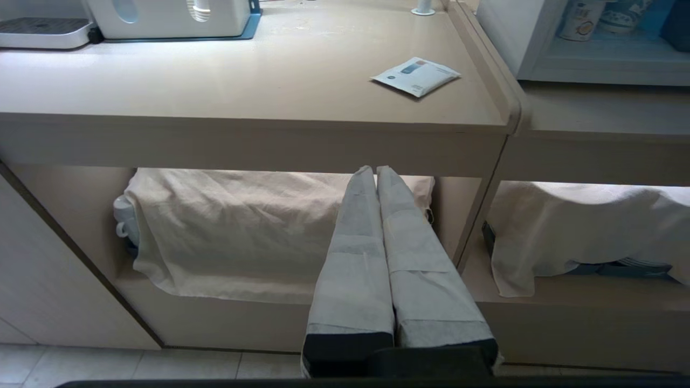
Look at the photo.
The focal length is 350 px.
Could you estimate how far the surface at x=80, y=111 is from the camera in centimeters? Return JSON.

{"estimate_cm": 51.5}

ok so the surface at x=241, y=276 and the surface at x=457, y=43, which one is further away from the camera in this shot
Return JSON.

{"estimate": "surface at x=241, y=276"}

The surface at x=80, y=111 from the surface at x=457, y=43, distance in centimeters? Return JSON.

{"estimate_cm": 66.7}

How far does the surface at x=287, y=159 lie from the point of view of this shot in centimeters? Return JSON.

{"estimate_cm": 54.9}

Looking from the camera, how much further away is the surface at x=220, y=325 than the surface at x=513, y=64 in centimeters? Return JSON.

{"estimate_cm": 44.1}

